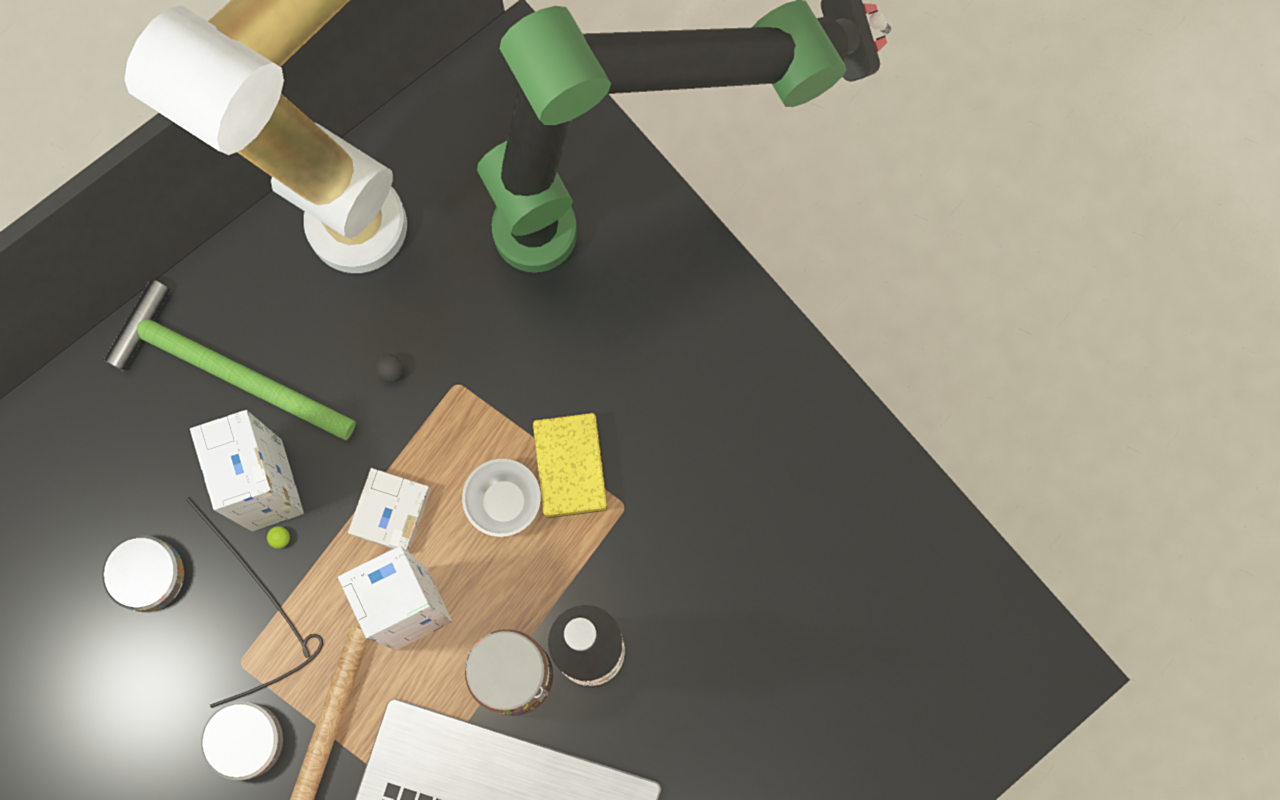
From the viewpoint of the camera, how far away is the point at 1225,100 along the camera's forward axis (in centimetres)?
286.8

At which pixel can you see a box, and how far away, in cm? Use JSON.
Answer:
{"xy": [246, 471], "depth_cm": 173.5}

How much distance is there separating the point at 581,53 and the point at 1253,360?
167.4cm

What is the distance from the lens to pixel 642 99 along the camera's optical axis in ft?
9.439

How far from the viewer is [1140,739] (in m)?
2.636

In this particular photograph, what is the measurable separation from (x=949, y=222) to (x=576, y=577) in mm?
1233

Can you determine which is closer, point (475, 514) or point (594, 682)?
point (594, 682)

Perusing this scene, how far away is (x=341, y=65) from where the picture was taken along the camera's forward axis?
2012 mm

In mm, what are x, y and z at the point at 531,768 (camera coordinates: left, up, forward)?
(121, -410, 1822)

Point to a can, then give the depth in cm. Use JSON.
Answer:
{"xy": [241, 740], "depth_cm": 180.9}

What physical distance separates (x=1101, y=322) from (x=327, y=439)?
57.13 inches

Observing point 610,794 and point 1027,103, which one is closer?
point 610,794

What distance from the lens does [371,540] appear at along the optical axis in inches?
73.40

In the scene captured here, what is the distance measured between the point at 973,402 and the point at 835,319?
0.270 m

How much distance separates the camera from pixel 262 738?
1.809 meters

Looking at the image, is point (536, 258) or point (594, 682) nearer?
point (594, 682)

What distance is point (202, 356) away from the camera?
1912 millimetres

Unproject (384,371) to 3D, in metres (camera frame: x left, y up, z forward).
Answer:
(0.296, 0.033, 1.902)

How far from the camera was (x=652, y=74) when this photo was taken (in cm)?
159.0
